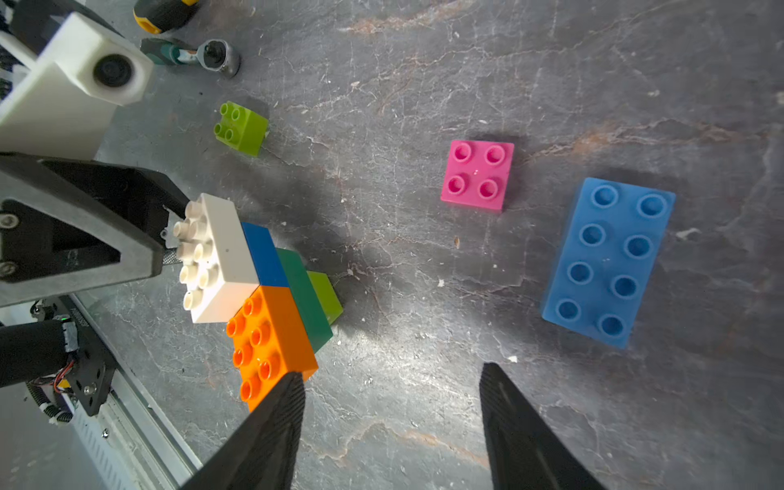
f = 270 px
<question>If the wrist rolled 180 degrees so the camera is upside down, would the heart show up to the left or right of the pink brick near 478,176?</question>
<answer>right</answer>
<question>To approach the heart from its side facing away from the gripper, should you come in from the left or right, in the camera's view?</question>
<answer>left</answer>
